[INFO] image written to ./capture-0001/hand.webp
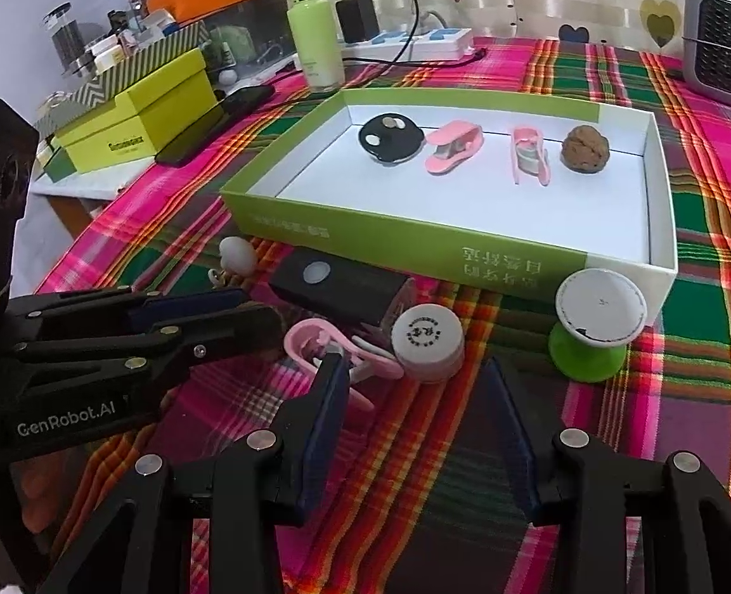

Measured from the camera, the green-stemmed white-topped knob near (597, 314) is 11.5 centimeters away.
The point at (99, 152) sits 46.4 centimeters from the camera.
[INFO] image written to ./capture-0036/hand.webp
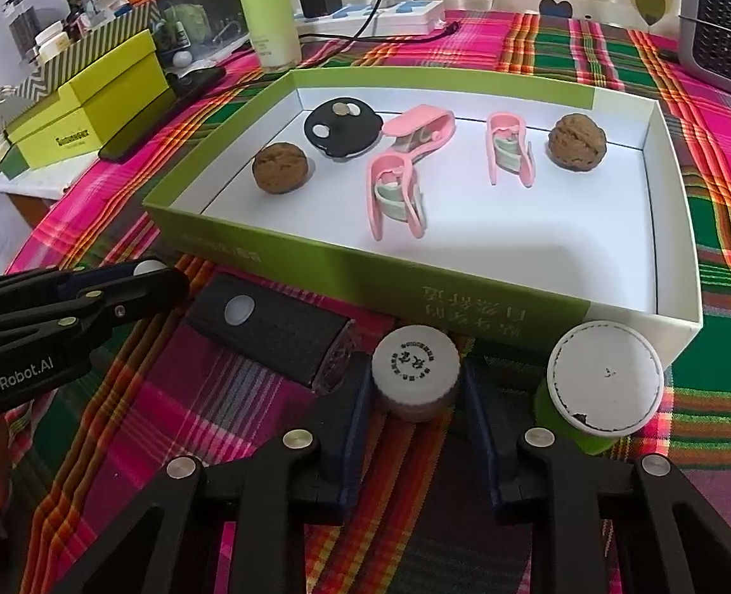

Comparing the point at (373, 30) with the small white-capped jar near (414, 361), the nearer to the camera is the small white-capped jar near (414, 361).
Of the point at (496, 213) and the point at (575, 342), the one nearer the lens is the point at (575, 342).
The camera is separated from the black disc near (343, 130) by 21.0 centimeters.
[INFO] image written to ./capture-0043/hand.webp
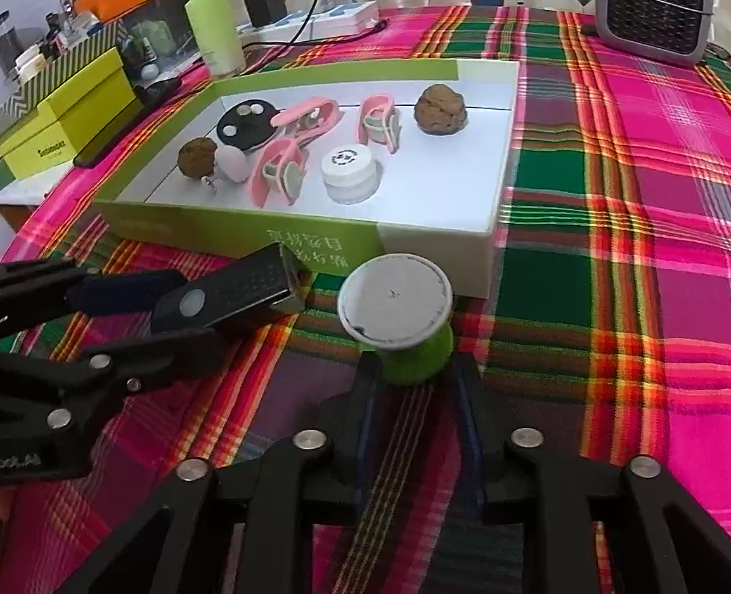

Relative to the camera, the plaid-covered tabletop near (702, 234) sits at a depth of 13.1 centimeters.
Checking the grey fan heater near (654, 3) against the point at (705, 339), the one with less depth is the point at (705, 339).
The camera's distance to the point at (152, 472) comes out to 13.1 centimeters.
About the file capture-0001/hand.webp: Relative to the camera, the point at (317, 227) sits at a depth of 19.7 centimeters.
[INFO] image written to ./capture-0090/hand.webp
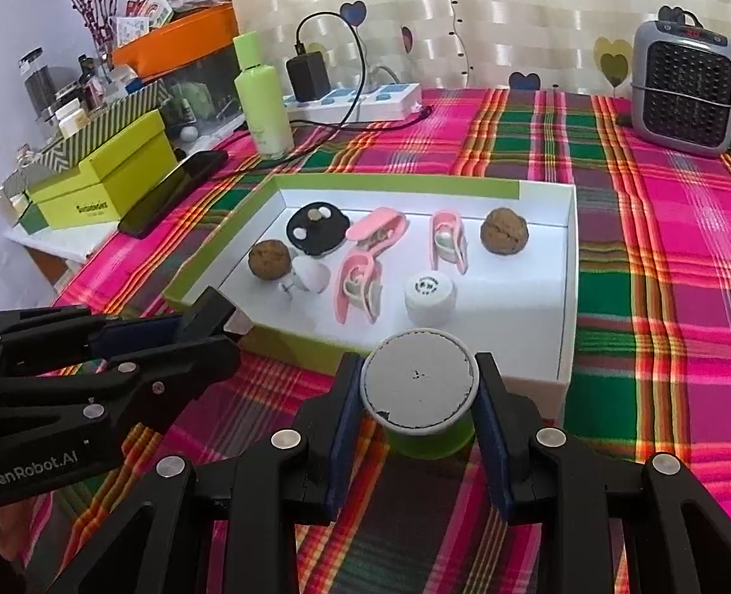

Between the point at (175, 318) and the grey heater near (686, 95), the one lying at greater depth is the grey heater near (686, 95).
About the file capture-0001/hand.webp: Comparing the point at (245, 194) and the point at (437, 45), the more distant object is the point at (437, 45).
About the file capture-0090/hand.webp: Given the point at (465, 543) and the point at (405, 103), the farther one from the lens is the point at (405, 103).
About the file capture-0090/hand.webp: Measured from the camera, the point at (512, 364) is 18.5 centimeters away.
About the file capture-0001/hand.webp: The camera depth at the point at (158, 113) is 41.4 centimeters.
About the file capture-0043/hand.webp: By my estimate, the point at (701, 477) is 8.1 centimeters from the camera.
